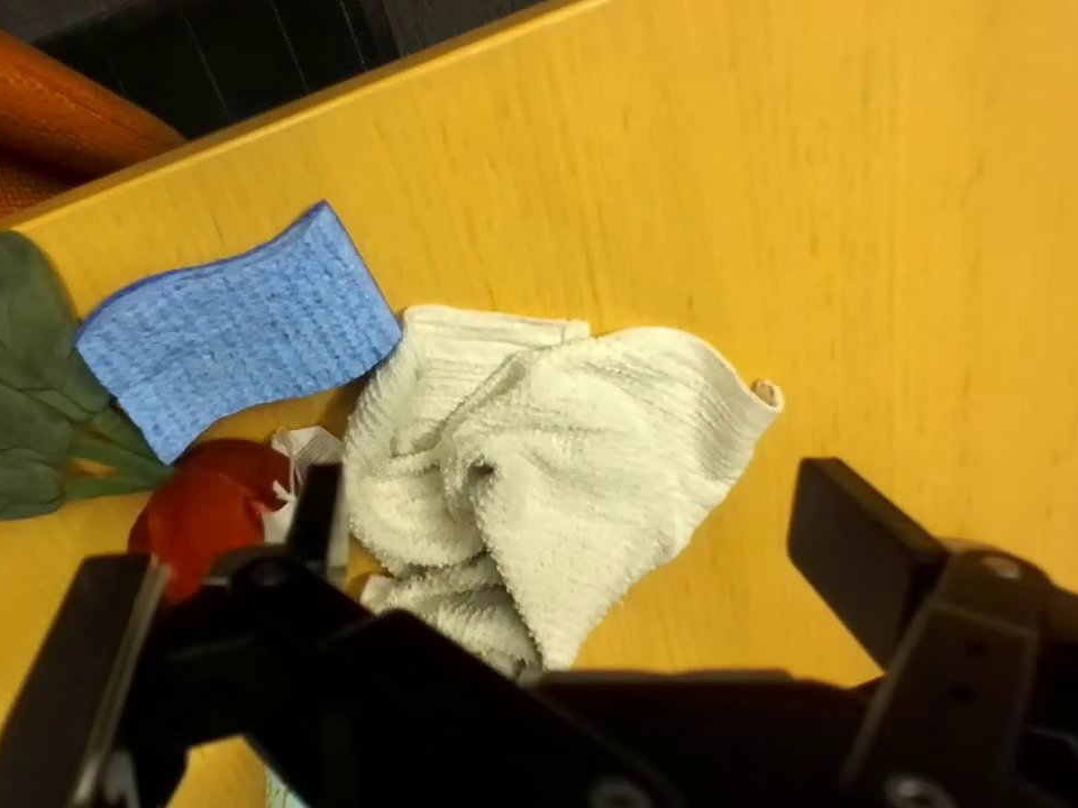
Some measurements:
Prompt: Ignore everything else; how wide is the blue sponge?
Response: 5.7 cm wide.

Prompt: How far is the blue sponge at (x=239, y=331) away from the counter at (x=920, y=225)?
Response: roughly 30.2 cm

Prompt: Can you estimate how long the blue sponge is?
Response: I'd say 10.8 cm.

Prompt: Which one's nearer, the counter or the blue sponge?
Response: It's the blue sponge.

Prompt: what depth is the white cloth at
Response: The white cloth sits about 34.9 cm away.

